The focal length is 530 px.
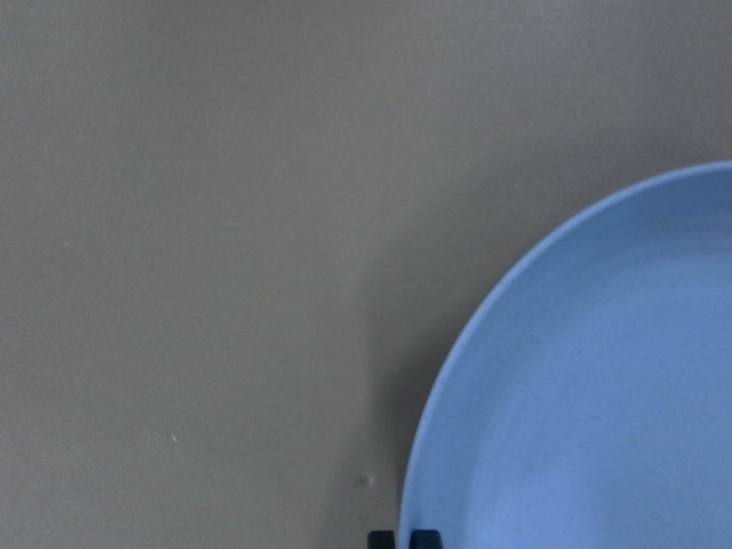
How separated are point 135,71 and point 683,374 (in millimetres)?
192

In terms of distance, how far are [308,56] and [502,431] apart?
130 millimetres

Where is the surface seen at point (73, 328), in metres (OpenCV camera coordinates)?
(-0.085, 0.015, 0.154)

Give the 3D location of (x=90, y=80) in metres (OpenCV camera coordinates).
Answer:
(-0.080, -0.058, 0.155)

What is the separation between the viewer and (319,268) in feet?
0.537

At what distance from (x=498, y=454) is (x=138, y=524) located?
10.9 centimetres

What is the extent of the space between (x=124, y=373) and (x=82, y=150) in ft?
0.217

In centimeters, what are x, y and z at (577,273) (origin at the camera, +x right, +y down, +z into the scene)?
(6.5, -0.1, 16.5)

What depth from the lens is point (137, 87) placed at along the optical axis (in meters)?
0.157

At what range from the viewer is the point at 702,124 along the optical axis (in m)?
0.181

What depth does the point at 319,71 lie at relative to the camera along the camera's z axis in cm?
16.4

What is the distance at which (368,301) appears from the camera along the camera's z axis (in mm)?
166

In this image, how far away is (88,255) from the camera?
0.507 feet

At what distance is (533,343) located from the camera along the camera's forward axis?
6.48 inches

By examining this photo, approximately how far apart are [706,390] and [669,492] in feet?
0.112

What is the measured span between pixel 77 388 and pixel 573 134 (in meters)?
0.173

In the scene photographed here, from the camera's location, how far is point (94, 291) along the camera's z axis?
155 millimetres

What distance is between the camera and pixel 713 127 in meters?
0.182
